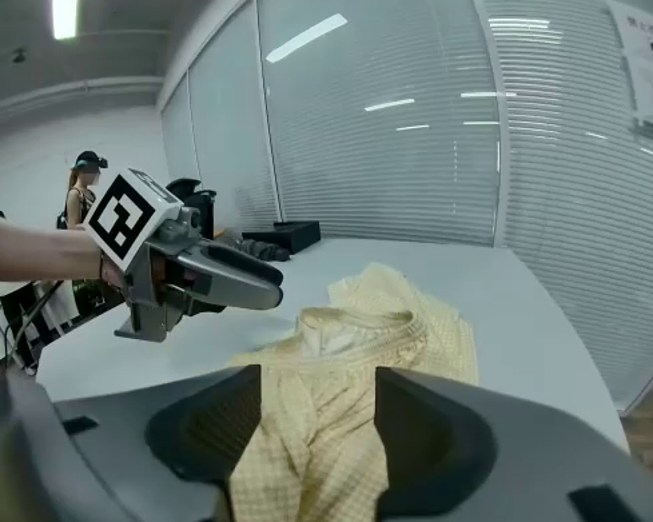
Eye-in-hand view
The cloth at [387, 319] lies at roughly 22.2 centimetres from the camera.
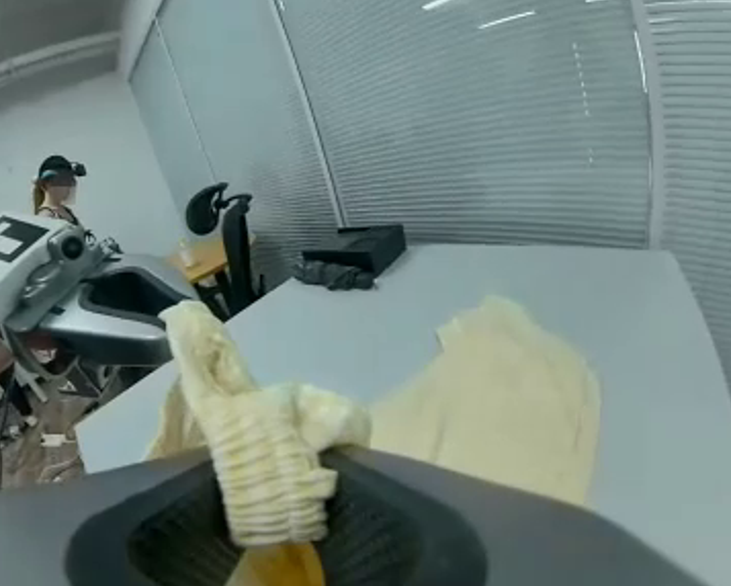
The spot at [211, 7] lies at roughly 102.0 centimetres from the camera.
